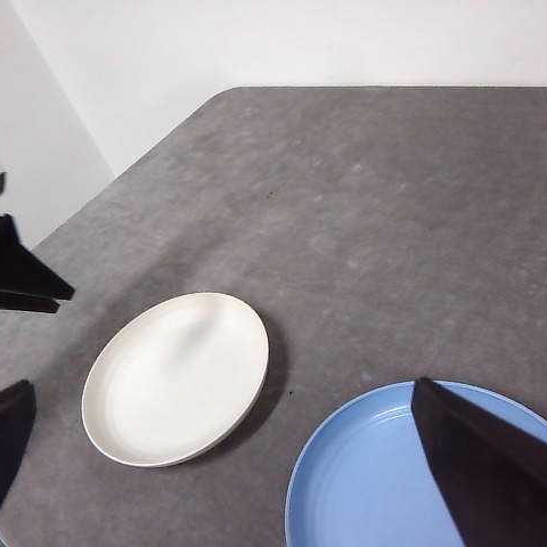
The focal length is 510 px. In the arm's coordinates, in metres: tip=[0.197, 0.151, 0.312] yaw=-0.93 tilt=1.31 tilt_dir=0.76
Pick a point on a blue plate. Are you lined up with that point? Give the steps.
Blue plate: pixel (362, 490)
Going straight down, the gripper lands: below the image
Gap right in the image ≈ -0.004 m
Gap up in the image ≈ 0.123 m
Image right, in the arm's axes = (cos(yaw), sin(yaw)) = (cos(-0.93), sin(-0.93)) = (0.598, -0.802)
Image up, in the arm's axes = (-sin(yaw), cos(yaw)) = (0.802, 0.598)
Move = gap right × image right + gap up × image up = -0.004 × (0.598, -0.802) + 0.123 × (0.802, 0.598) = (0.096, 0.077) m
Goal = tip + move = (0.197, 0.151) + (0.096, 0.077) = (0.293, 0.228) m
Distance to move = √(0.096² + 0.077²) = 0.123 m
Lined up (within 0.02 m)? 0.123 ≥ 0.02, so no
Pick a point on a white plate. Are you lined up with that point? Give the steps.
White plate: pixel (177, 378)
Going straight down, the gripper lands: below the image
Gap right in the image ≈ -0.162 m
Gap up in the image ≈ 0.271 m
Image right, in the arm's axes = (cos(yaw), sin(yaw)) = (cos(-0.93), sin(-0.93)) = (0.598, -0.802)
Image up, in the arm's axes = (-sin(yaw), cos(yaw)) = (0.802, 0.598)
Move = gap right × image right + gap up × image up = -0.162 × (0.598, -0.802) + 0.271 × (0.802, 0.598) = (0.120, 0.292) m
Goal = tip + move = (0.197, 0.151) + (0.120, 0.292) = (0.317, 0.443) m
Distance to move = √(0.120² + 0.292²) = 0.316 m
Lined up (within 0.02 m)? 0.316 ≥ 0.02, so no
